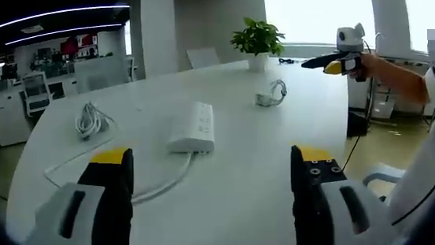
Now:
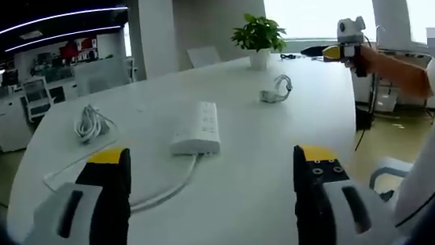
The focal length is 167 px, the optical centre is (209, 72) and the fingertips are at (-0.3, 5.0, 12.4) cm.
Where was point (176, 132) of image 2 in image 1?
[173, 131]
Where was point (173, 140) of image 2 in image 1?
[170, 139]
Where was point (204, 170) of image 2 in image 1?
[200, 168]
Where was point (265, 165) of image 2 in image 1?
[258, 165]
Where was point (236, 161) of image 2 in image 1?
[229, 160]
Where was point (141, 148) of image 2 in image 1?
[140, 146]
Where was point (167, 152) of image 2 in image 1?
[163, 150]
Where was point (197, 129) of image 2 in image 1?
[193, 128]
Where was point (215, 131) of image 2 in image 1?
[210, 131]
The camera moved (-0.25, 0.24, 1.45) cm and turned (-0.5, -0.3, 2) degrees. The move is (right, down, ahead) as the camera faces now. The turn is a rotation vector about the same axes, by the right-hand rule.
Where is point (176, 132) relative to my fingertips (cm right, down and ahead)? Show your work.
Match in image 1: (173, 131)
Lens distortion: small
Without the rotation = (173, 131) rotated by (0.5, 0.3, -2) degrees = (176, 131)
Disparity in y = 131 - 132 = -1 px, too small to triangulate
Estimated depth ≈ 32.2 cm
Right of the camera ≈ -6.7 cm
Down from the camera ≈ 12.2 cm
Offset = (right, down, depth) - fingertips = (-6.7, 12.2, 32.2) - (-0.3, 5.0, 12.4) = (-6.4, 7.2, 19.8) cm
Between the fingers? no
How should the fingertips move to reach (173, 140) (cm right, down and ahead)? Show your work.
Match in image 1: (170, 139)
Lens distortion: small
Without the rotation = (170, 139) rotated by (0.5, 0.3, -2) degrees = (173, 139)
Disparity in y = 139 - 140 = -1 px, too small to triangulate
Estimated depth ≈ 29.4 cm
Right of the camera ≈ -6.8 cm
Down from the camera ≈ 12.8 cm
Offset = (right, down, depth) - fingertips = (-6.8, 12.8, 29.4) - (-0.3, 5.0, 12.4) = (-6.5, 7.8, 17.0) cm
Between the fingers? no
